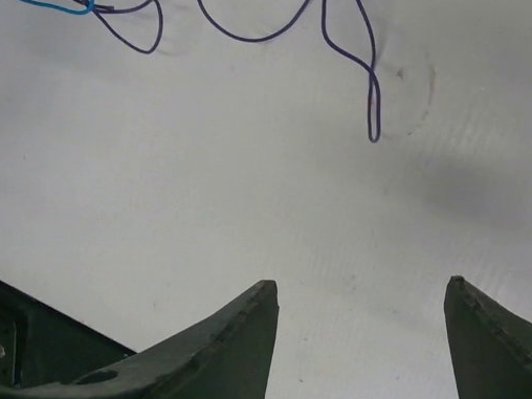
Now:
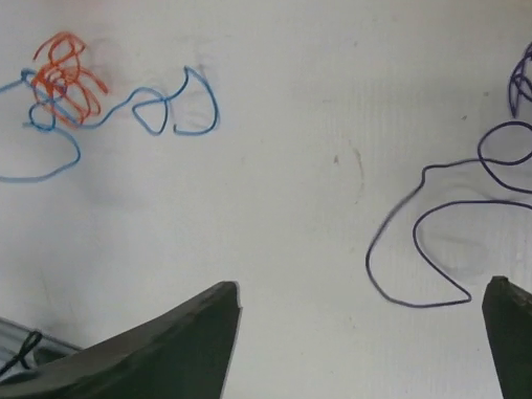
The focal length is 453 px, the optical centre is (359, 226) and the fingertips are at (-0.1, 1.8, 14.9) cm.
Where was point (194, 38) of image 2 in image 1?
out of view
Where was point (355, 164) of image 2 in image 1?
[425, 86]
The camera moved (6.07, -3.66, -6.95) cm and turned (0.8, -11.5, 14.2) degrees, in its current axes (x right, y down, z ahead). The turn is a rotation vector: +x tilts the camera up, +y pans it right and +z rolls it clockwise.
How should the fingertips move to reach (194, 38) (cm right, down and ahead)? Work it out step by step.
In image 1: out of view, so can't triangulate
Depth by eye: about 31.4 cm
Right of the camera = (x - centre x) * depth / focal length = (194 - 359) * 31.4 / 453 = -11.4 cm
Down from the camera = (y - centre y) * depth / focal length = (38 - 226) * 31.4 / 453 = -13.0 cm
Offset = (right, down, depth) - fingertips = (-11.4, -13.0, 31.4) - (-0.1, 1.8, 14.9) = (-11.3, -14.8, 16.5) cm
If I closed now, would that point be between the fingertips? no
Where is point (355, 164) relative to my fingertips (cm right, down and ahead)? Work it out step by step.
In image 1: (425, 86)
Lens distortion: small
Corrected for the turn = (425, 86) rotated by (-0.8, 11.5, -14.2) degrees = (482, 63)
Shift in x = 482 - 355 = 127 px
Pixels from centre = 482 - 359 = 123 px
Depth = (focal length * move right - pixels from centre * move ahead) / shift = (453 * 6.07 - 123 * (-6.95)) / 127 = (2749.71 - (-854.85)) / 127 = 3604.56 / 127 = 28.4 cm
Right of the camera = (x - centre x) * depth / focal length = (355 - 359) * 28.4 / 453 = -0.3 cm
Down from the camera = (y - centre y) * depth / focal length = (164 - 226) * 28.4 / 453 = -3.9 cm
Offset = (right, down, depth) - fingertips = (-0.3, -3.9, 28.4) - (-0.1, 1.8, 14.9) = (-0.2, -5.7, 13.5) cm
If I closed now, would that point be between the fingertips? no
